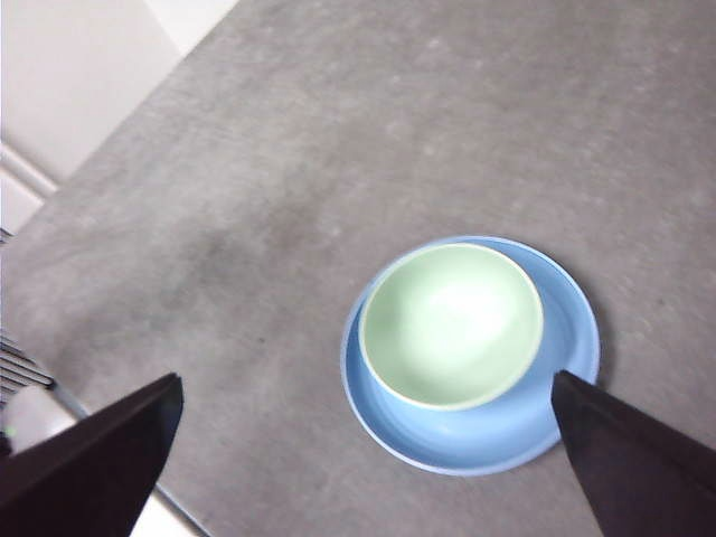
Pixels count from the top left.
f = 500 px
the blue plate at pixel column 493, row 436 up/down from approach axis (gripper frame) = 18.2 cm down
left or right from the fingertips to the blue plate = right
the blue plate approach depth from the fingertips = 20.0 cm
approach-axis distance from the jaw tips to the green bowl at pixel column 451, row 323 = 28.3 cm
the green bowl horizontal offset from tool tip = 7.2 cm to the right
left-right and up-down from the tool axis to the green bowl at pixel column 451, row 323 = 7.2 cm to the right, 13.1 cm down
